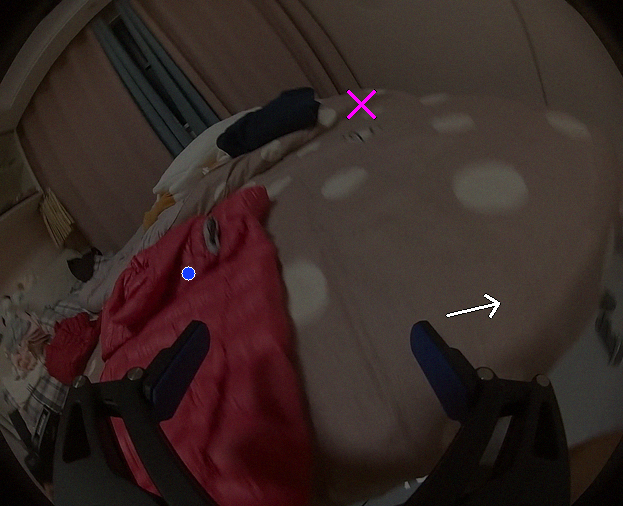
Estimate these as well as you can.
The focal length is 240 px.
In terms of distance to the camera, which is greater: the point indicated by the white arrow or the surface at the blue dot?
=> The surface at the blue dot.
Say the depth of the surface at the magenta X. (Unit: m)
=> About 0.577 m.
